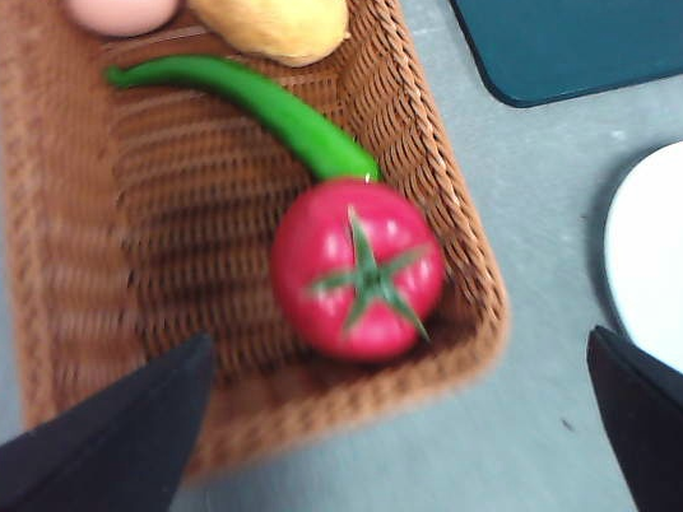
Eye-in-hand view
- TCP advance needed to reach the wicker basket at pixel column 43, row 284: 10.1 centimeters
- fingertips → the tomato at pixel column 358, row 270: 11.9 centimeters
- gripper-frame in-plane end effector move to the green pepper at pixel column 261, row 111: 7.6 centimeters to the left, then 1.1 centimeters up
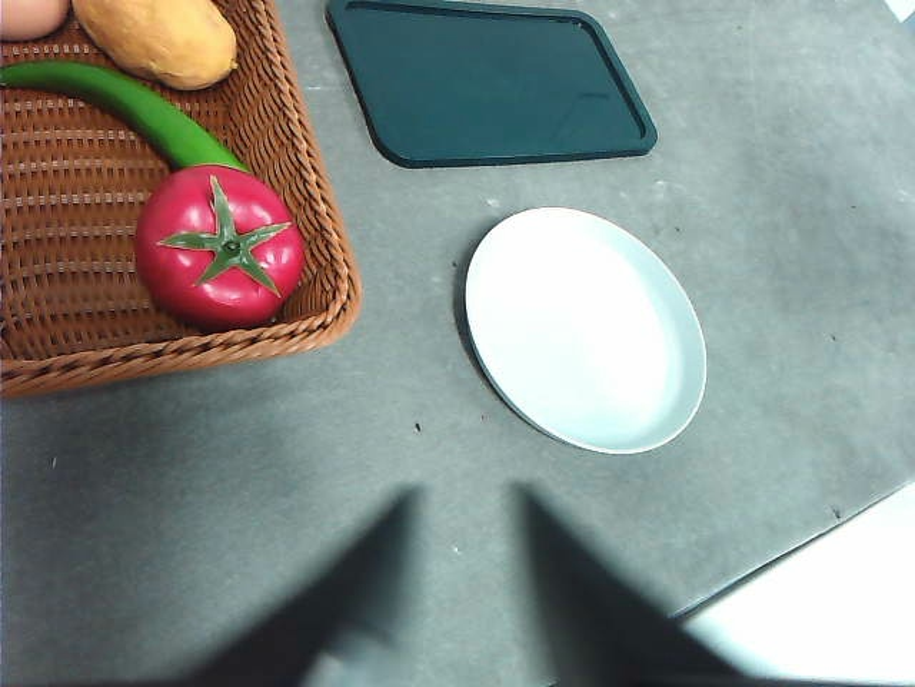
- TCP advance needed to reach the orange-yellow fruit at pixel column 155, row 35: 29.3 centimeters
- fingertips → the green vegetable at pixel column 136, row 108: 33.9 centimeters
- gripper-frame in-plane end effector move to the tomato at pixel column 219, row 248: 11.5 centimeters to the left, then 0.7 centimeters up
